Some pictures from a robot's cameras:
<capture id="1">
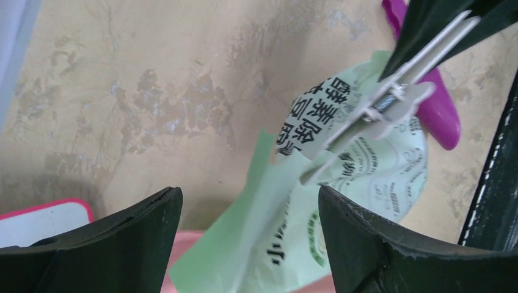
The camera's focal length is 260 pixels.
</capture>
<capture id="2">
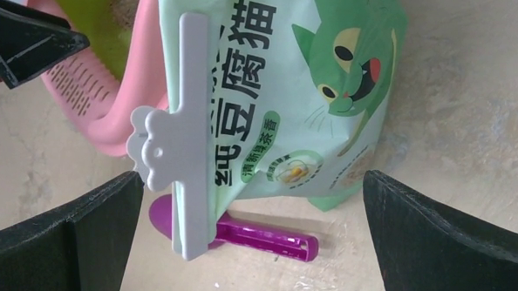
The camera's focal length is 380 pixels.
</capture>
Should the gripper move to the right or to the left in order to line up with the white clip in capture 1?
right
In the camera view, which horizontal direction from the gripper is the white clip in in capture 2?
left
